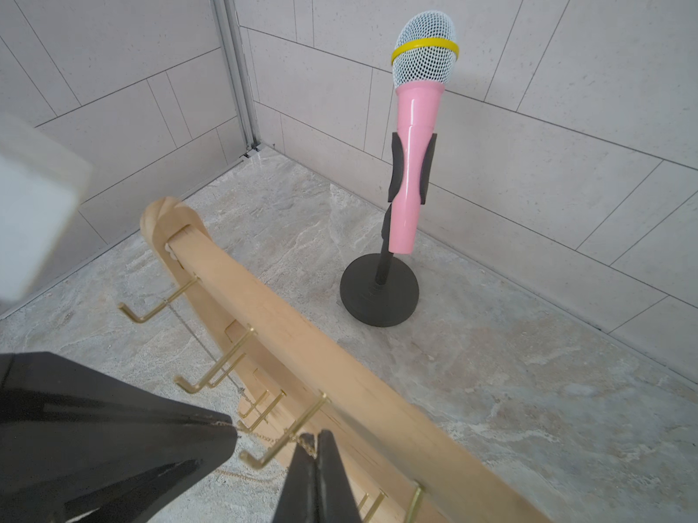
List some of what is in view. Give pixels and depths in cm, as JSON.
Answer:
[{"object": "pink microphone", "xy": [410, 157], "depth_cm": 26.4}, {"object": "black microphone stand", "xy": [378, 294], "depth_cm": 43.3}]

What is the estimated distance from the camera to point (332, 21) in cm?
42.9

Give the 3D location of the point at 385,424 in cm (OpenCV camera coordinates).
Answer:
(1.1, 5.0, 9.6)

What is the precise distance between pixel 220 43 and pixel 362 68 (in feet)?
1.030

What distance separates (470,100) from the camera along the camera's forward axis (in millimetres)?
384

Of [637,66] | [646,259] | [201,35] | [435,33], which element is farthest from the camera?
[201,35]

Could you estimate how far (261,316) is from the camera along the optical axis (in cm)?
11.4

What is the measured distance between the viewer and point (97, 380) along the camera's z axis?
0.092 meters

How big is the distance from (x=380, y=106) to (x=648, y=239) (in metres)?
0.349

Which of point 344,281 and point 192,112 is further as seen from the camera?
point 192,112

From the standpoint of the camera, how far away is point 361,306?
42.3 cm

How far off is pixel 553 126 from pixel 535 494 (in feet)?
1.182

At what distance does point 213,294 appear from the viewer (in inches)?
4.98

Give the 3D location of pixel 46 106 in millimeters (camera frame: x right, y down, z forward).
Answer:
(-450, -216, 393)

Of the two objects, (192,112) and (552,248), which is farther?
(192,112)

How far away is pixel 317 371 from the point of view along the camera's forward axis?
0.103 m

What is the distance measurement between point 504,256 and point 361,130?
291mm

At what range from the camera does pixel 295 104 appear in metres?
0.563
